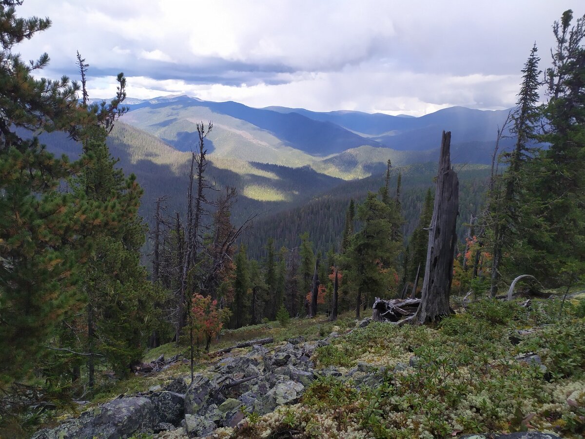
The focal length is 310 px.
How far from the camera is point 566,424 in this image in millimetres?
3268

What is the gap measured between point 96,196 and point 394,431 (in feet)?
48.7

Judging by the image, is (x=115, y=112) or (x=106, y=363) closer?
(x=115, y=112)

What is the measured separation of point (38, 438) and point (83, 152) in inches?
322

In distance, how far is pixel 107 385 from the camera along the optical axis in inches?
551

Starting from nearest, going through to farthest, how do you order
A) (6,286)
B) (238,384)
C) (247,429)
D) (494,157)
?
1. (247,429)
2. (6,286)
3. (238,384)
4. (494,157)

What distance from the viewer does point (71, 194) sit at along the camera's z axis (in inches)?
301

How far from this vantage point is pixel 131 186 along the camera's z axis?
10477 millimetres

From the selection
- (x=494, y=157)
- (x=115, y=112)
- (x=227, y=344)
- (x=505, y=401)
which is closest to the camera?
(x=505, y=401)

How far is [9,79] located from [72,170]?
232 cm

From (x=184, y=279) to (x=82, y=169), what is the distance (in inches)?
251

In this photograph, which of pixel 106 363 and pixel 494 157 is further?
pixel 494 157

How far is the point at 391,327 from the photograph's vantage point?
10.6 metres

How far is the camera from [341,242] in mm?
52625

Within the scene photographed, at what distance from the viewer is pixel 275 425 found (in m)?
4.73

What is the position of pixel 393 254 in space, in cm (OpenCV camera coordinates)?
(837, 294, 2611)

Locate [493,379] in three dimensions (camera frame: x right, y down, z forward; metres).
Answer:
(3.13, 2.49, 4.90)

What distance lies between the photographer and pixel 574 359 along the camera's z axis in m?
4.55

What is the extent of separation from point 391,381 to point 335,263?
24.0 meters

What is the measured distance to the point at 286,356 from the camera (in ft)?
32.4

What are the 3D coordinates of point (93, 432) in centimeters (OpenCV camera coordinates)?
(-392, 420, 620)

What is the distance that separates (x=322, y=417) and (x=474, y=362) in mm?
3157

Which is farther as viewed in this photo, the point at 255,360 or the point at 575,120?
the point at 575,120
